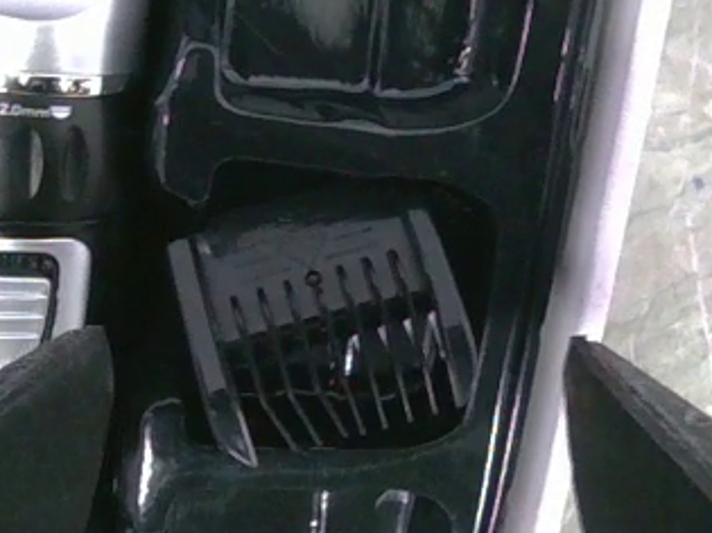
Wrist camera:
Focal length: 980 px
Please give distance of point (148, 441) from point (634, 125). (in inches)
Approx. 4.0 in.
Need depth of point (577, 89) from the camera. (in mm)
Approx. 169 mm.
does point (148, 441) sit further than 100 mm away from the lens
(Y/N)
Y.
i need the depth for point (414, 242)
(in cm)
Approx. 17.4 cm.
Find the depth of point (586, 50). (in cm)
Approx. 16.7 cm.
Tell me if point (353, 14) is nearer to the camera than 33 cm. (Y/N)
Y.
